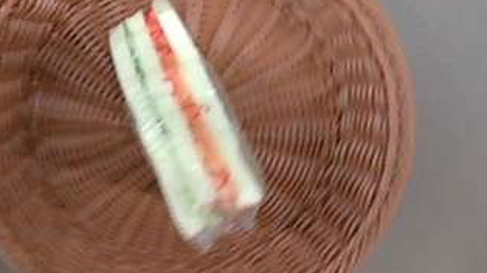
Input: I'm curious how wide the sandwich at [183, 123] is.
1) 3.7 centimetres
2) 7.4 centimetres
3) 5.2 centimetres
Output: 3) 5.2 centimetres
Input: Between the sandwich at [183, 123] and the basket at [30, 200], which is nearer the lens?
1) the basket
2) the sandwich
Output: 2) the sandwich
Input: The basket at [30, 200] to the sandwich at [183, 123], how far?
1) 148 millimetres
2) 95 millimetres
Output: 1) 148 millimetres
